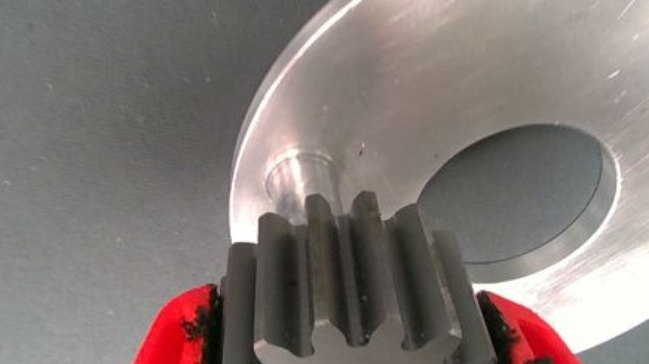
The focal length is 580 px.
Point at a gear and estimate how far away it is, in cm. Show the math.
Position in the image: (360, 357)
Edge pixels: (224, 336), (487, 336)
Size in pixels = 487 - 224 = 263 px
Real size: about 3.6 cm
Distance = focal length * real size / size in pixels = 580 * 3.6 / 263 = 7.9 cm
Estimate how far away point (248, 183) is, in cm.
12.9
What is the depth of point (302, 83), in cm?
11.6
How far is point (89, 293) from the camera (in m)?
0.154
